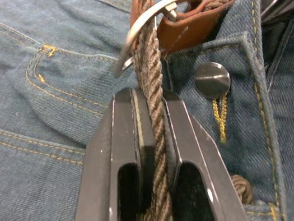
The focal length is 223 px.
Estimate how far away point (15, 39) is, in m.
0.168
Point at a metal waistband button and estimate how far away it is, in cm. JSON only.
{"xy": [212, 79], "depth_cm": 9.5}
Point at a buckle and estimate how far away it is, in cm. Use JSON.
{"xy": [148, 22], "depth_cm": 8.0}
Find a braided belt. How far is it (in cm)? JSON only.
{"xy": [150, 72], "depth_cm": 7.4}
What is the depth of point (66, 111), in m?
0.115
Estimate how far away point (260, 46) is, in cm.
8.5
